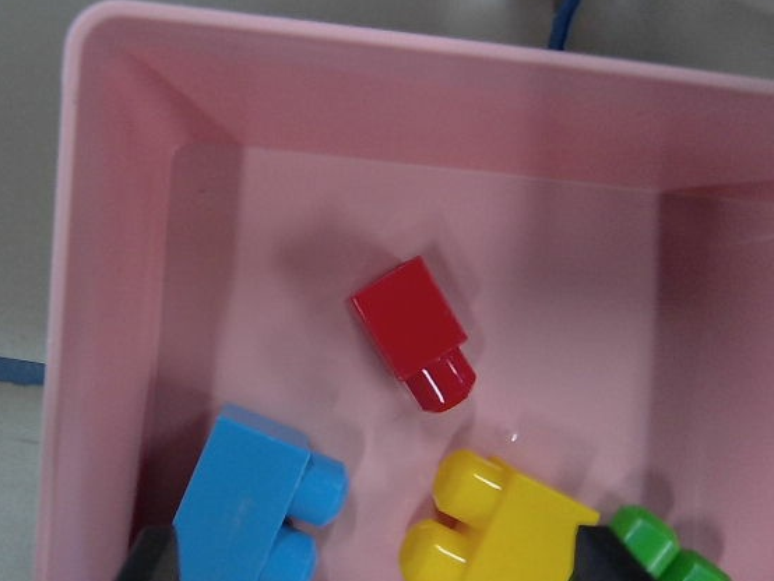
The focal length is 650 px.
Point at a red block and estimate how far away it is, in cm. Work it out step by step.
Position in the image: (412, 331)
Edge pixels: (382, 276), (458, 403)
Apparent span = √((458 − 382)² + (403 − 276)²) = 148 px
True span ≈ 6.3 cm
Depth = focal length × true span ÷ apparent span = 650 × 6.3 ÷ 148 = 27.7 cm
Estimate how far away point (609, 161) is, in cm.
26.9
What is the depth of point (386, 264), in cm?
29.5
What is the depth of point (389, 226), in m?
0.29
